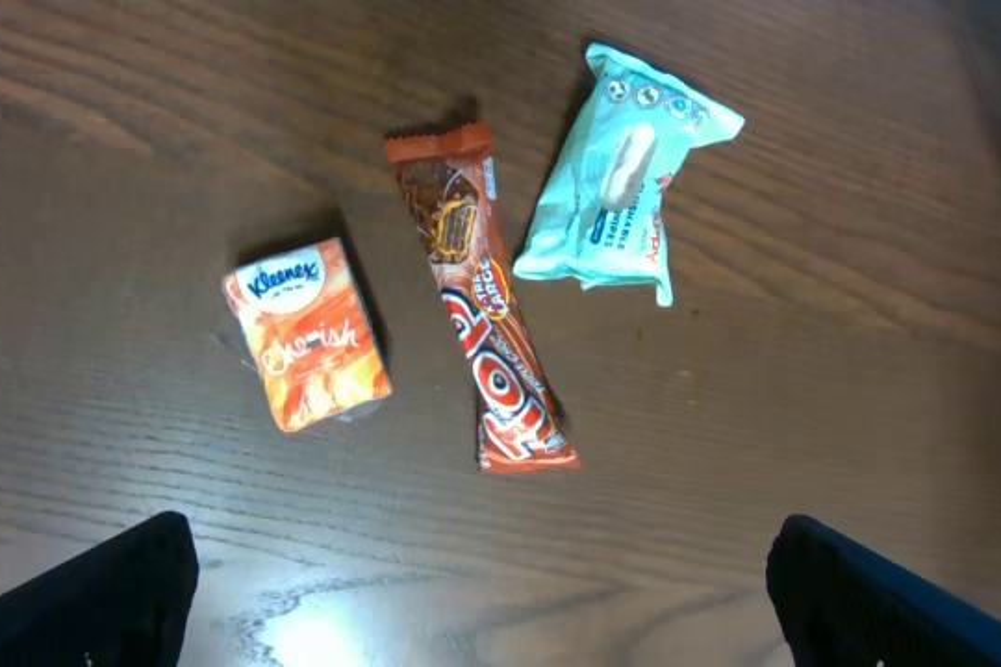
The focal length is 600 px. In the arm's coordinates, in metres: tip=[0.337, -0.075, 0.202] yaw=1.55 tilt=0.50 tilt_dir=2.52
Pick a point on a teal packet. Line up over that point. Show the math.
Teal packet: pixel (647, 119)
Spot straight below the gripper: (360, 394)
Error right in the picture ≈ 0.131 m
Error up in the picture ≈ 0.127 m
Picture right, in the arm's axes = (cos(yaw), sin(yaw)) = (cos(1.55), sin(1.55)) = (0.021, 1.000)
Picture up, in the arm's axes = (-sin(yaw), cos(yaw)) = (-1.000, 0.021)
Move = error right · picture right + error up · picture up = 0.131 · (0.021, 1.000) + 0.127 · (-1.000, 0.021) = (-0.124, 0.134) m
Target = tip + move = (0.337, -0.075) + (-0.124, 0.134) = (0.213, 0.059) m
Length of the move = √((-0.124)² + 0.134²) = 0.183 m
Lined up already (within 0.02 m)? 0.183 ≥ 0.02, so no
